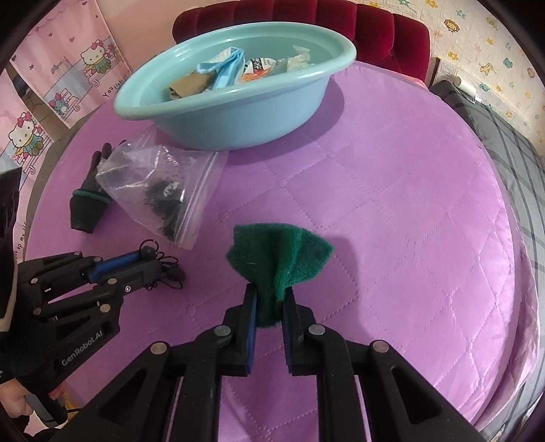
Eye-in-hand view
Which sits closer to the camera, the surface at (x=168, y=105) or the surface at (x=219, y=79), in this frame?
the surface at (x=168, y=105)

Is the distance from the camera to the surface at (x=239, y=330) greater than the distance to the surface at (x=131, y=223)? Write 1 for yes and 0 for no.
0

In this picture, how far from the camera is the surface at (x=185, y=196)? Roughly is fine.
180 mm

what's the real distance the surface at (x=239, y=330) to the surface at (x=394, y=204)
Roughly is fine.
163 mm

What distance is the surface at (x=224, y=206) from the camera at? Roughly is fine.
184 mm

